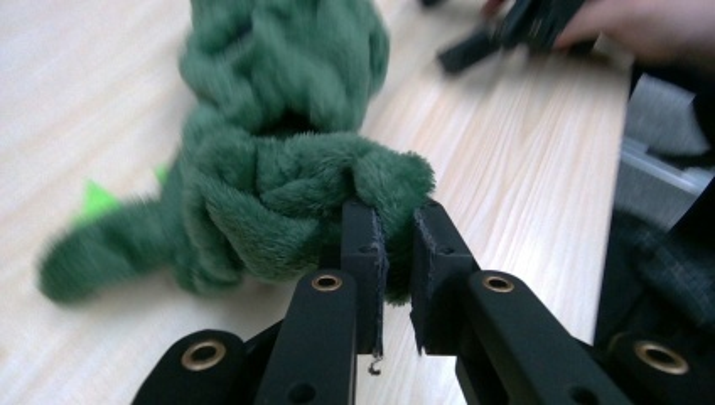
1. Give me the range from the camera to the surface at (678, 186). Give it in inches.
Approximately 47.2 inches
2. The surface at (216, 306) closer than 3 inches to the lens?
No
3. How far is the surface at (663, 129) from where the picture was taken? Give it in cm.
Approximately 129.3 centimetres
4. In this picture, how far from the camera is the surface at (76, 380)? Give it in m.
Approximately 0.151 metres
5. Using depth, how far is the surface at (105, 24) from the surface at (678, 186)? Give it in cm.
Approximately 155.8 centimetres
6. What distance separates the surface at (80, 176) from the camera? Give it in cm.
Approximately 19.6 centimetres
